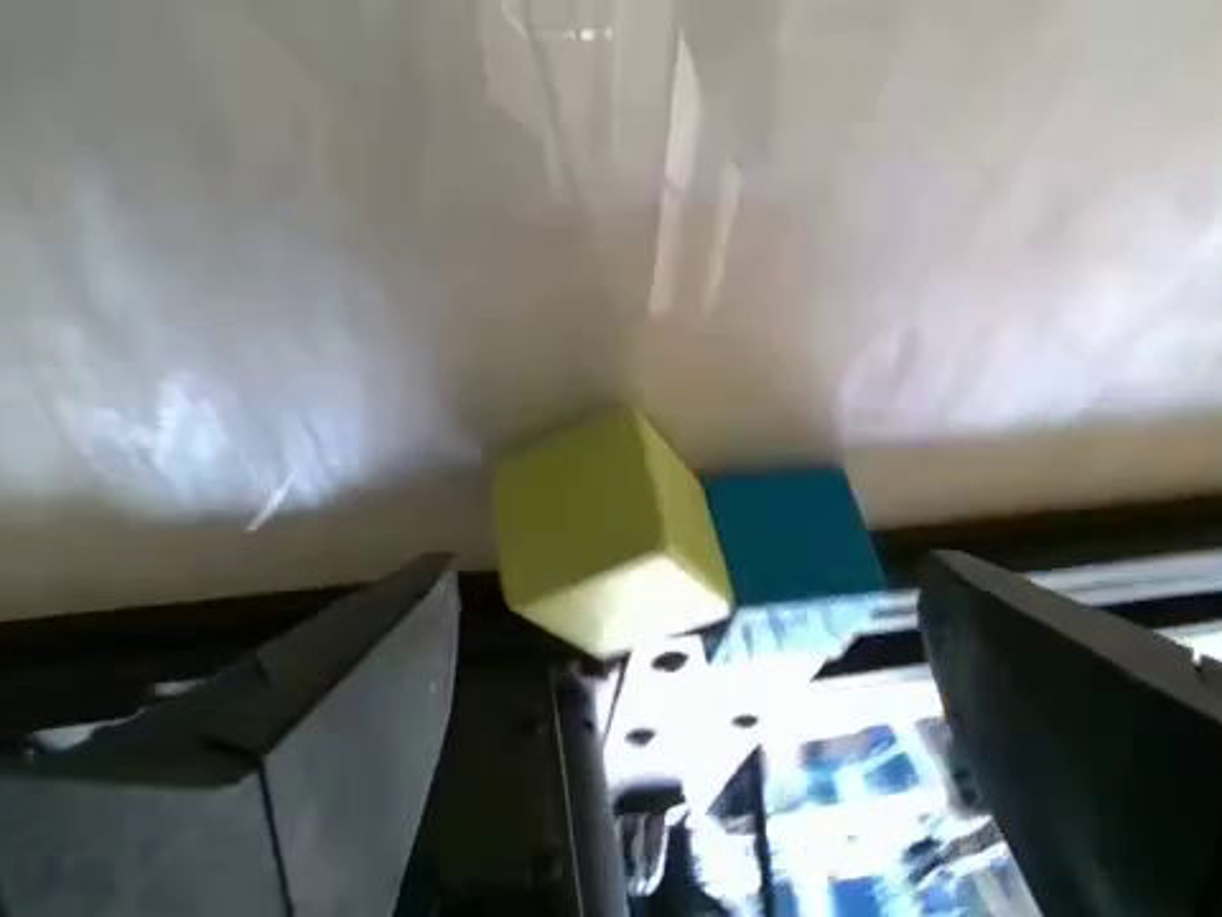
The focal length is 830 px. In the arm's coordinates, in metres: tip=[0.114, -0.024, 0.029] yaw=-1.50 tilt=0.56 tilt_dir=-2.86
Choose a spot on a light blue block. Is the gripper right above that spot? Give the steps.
Light blue block: pixel (790, 538)
Spot straight below the gripper: (632, 369)
Error right in the picture ≈ 0.031 m
Error up in the picture ≈ -0.036 m
Picture right, in the arm's axes = (cos(yaw), sin(yaw)) = (cos(-1.50), sin(-1.50)) = (0.071, -0.997)
Picture up, in the arm's axes = (-sin(yaw), cos(yaw)) = (0.997, 0.071)
Move = error right · picture right + error up · picture up = 0.031 · (0.071, -0.997) + (-0.036) · (0.997, 0.071) = (-0.034, -0.033) m
New position = tip + move = (0.114, -0.024) + (-0.034, -0.033) = (0.080, -0.057) m
Length of the move = √((-0.034)² + (-0.033)²) = 0.047 m
Lined up (within 0.02 m)? 0.047 ≥ 0.02, so no
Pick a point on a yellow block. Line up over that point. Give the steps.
Yellow block: pixel (604, 531)
Spot straight below the gripper: (632, 369)
Error right in the picture ≈ -0.007 m
Error up in the picture ≈ -0.015 m
Picture right, in the arm's axes = (cos(yaw), sin(yaw)) = (cos(-1.50), sin(-1.50)) = (0.071, -0.997)
Picture up, in the arm's axes = (-sin(yaw), cos(yaw)) = (0.997, 0.071)
Move = error right · picture right + error up · picture up = -0.007 · (0.071, -0.997) + (-0.015) · (0.997, 0.071) = (-0.015, 0.006) m
New position = tip + move = (0.114, -0.024) + (-0.015, 0.006) = (0.099, -0.018) m
Length of the move = √((-0.015)² + 0.006²) = 0.016 m
Lined up to begin with (within 0.02 m)? 0.016 < 0.02, so yes
